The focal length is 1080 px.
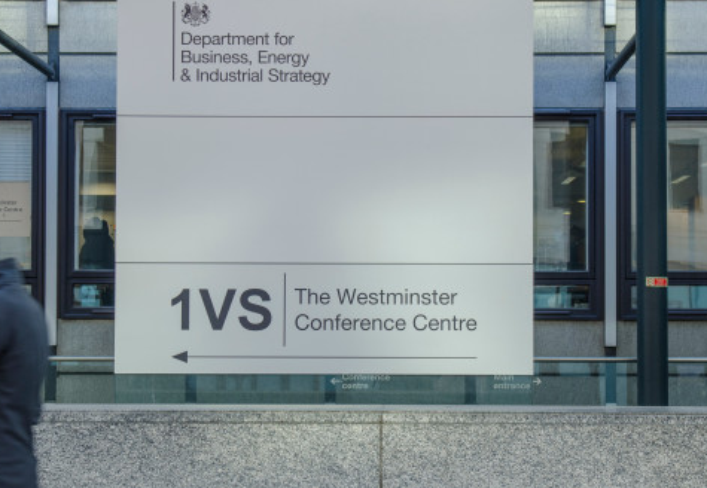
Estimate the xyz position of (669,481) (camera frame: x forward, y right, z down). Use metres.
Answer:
(5.64, 1.67, 1.26)

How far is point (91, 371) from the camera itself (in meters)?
8.95

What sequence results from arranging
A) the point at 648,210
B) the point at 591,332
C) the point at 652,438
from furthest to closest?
the point at 591,332 → the point at 648,210 → the point at 652,438

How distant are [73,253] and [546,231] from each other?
20.4 ft

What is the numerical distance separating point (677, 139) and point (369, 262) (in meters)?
9.23

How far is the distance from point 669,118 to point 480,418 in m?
9.35

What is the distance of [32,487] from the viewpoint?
13.5ft

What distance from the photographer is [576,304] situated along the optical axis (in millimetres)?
13930

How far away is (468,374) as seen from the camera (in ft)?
19.6

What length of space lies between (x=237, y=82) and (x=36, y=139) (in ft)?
29.1

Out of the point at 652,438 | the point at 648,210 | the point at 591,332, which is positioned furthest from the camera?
the point at 591,332

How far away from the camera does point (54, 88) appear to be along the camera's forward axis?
1421 centimetres

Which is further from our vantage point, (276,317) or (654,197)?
(654,197)

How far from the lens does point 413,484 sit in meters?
5.71

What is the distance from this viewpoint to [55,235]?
14.1 meters

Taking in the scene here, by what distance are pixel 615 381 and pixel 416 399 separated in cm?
325

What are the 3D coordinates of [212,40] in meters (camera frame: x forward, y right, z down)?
(6.12, -0.80, -1.14)

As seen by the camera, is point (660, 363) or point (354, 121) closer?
point (354, 121)

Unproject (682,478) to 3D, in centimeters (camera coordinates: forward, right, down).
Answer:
(564, 174, 124)

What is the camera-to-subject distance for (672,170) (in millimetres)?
14110

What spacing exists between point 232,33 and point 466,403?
8.48ft

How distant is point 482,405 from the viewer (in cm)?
634

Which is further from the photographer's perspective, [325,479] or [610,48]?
[610,48]
